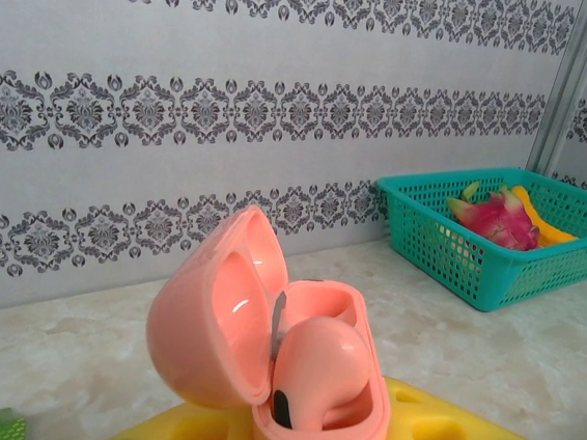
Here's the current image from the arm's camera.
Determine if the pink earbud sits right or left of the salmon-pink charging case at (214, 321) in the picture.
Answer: Right.
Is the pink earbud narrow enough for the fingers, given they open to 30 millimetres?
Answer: Yep.
